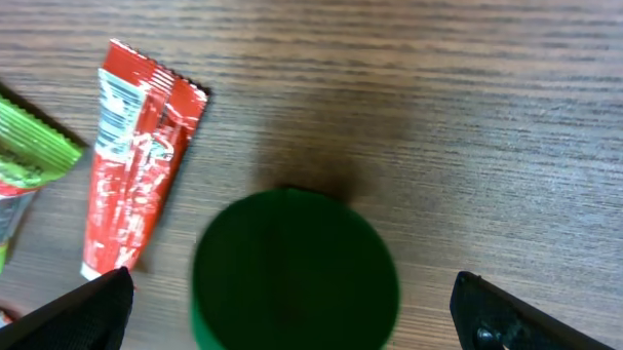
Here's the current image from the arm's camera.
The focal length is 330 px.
- Along the image's horizontal, which way should someone push the green packet at pixel x=22, y=154 to move it toward the barcode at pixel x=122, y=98, right or left?
- right
- From the camera's view, does putting your hand on the left side of the barcode and pushing move the barcode toward the green packet at pixel x=22, y=154?
- no
- If the camera were rotated 180 degrees about its viewing axis, would the red-and-white packet at pixel x=152, y=102 appear to the right of the gripper?
- yes
